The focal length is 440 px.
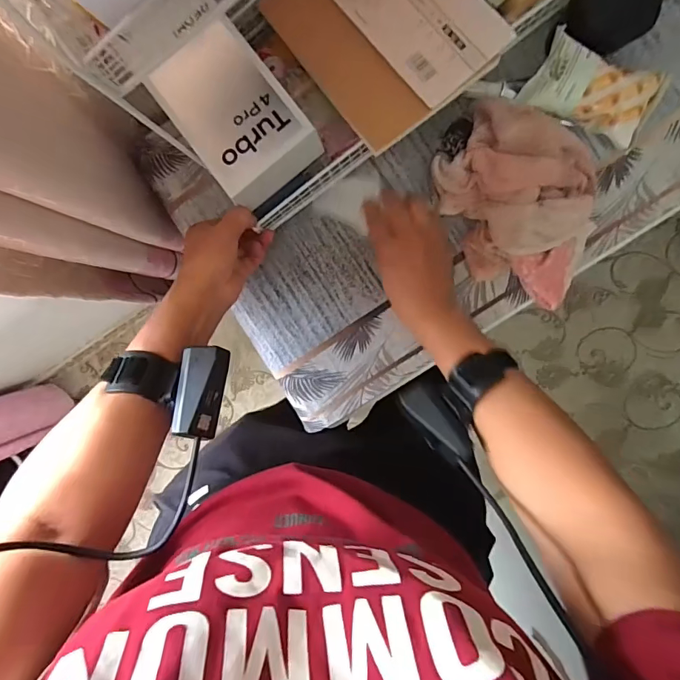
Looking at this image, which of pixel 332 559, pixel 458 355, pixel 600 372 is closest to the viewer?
pixel 332 559

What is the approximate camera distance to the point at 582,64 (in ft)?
1.290

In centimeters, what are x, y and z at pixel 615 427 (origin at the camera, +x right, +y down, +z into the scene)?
(75.1, 23.3, 126.2)

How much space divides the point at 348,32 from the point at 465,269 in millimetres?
263

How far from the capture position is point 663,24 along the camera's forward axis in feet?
1.437

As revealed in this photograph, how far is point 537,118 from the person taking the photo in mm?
390

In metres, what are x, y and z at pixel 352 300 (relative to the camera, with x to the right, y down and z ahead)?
(0.013, -0.047, 0.495)

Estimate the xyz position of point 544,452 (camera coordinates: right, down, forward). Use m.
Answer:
(0.153, 0.083, 0.348)

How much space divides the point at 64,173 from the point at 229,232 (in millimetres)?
147

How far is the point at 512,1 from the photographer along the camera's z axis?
1.279ft

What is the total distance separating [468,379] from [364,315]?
152 mm

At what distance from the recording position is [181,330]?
0.363 m

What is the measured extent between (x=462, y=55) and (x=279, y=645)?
17.87 inches

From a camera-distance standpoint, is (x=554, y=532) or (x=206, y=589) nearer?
(x=206, y=589)

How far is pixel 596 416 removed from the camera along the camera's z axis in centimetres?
125.5

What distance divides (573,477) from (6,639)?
344 millimetres

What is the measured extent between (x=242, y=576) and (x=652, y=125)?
1.833 feet

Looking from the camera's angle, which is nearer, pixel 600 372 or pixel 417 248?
pixel 417 248

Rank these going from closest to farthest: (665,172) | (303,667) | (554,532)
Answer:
(303,667), (554,532), (665,172)

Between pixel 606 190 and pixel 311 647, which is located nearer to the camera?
pixel 311 647

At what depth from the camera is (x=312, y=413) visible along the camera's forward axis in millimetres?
518

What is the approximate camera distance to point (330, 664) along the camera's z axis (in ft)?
0.697

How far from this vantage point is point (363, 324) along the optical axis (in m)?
0.499
